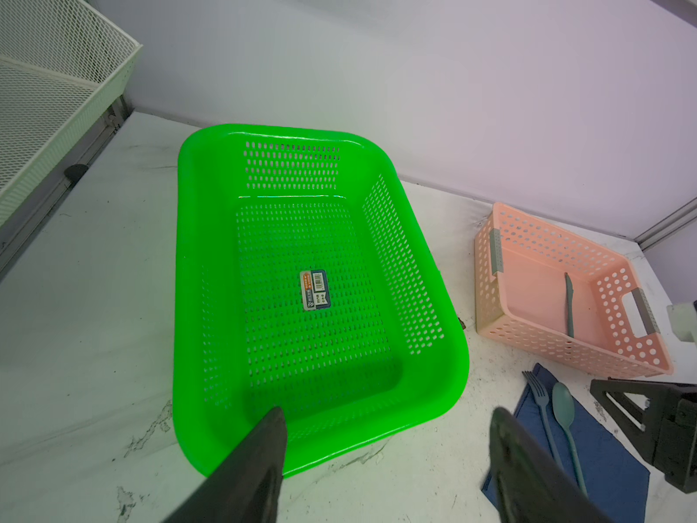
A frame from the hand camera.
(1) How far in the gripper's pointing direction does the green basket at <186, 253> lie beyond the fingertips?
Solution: 18.5 centimeters
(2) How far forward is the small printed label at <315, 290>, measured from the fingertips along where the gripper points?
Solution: 27.6 centimeters
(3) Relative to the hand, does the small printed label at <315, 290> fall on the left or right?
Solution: Left
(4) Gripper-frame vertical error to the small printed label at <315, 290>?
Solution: 12.7 centimeters down
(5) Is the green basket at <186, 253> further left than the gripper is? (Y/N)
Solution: Y
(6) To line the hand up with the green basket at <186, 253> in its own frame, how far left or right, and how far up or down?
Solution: 18.6 centimeters left and 3.1 centimeters down
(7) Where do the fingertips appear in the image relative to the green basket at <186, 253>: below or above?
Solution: Below
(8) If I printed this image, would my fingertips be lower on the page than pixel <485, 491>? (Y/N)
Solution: N
